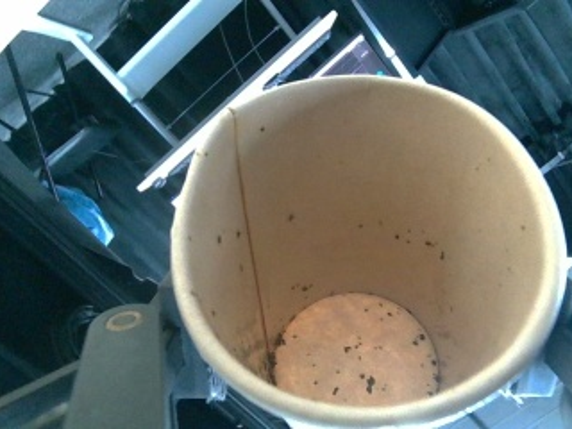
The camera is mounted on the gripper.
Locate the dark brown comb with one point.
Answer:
This photo doesn't show any dark brown comb.
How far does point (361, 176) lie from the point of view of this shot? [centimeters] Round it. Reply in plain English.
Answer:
Approximately 12 cm.
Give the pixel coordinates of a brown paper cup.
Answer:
(363, 251)
